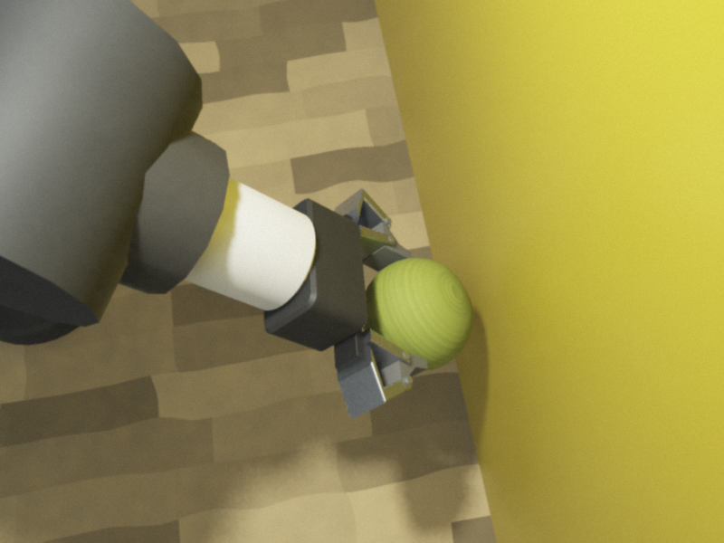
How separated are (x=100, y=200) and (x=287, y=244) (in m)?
0.103

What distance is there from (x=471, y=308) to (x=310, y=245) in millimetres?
122

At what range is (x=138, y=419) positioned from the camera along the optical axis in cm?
58.9

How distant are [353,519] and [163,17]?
55.8cm

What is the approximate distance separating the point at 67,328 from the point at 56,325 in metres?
0.015

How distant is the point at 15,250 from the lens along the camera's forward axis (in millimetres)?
239

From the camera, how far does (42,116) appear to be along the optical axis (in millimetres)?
250

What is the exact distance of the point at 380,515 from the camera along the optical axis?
0.557 m

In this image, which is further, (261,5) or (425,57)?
(261,5)

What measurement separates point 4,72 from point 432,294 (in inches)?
9.62

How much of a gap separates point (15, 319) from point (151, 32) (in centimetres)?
39.7

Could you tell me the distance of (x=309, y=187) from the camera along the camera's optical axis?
674 mm

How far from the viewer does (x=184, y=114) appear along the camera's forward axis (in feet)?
0.989

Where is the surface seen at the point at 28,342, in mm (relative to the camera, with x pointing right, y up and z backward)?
(-291, -62, -606)

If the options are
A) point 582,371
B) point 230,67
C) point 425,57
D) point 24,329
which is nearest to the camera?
point 582,371

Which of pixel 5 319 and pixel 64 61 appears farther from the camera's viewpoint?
pixel 5 319

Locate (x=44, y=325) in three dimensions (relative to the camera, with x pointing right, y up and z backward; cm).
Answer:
(-26.9, -4.6, -58.8)

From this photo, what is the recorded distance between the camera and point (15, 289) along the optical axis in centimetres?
27.9

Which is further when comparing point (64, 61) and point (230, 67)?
point (230, 67)

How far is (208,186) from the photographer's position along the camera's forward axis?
1.000 feet

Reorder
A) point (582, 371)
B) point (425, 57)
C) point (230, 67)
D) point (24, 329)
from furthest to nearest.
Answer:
point (230, 67) → point (24, 329) → point (425, 57) → point (582, 371)

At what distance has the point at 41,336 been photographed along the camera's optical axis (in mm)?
599

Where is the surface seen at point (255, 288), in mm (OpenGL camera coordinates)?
(-53, -8, -345)
